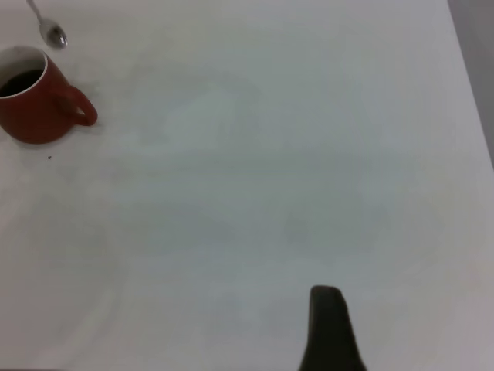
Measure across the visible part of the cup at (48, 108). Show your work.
Real span ≈ 10.3 cm
Opposite edges: (48, 56), (48, 141)
Span in the image = 141 - 56 = 85 px
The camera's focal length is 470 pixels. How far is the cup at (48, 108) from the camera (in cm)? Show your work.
Depth = focal length × real span / span in the image = 470 × 10.3 / 85 = 57.0 cm
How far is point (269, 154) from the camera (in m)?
0.563
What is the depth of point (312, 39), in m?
0.655
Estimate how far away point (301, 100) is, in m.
0.602
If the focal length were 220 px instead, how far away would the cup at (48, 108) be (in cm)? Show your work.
Depth = focal length × real span / span in the image = 220 × 10.3 / 85 = 26.7 cm
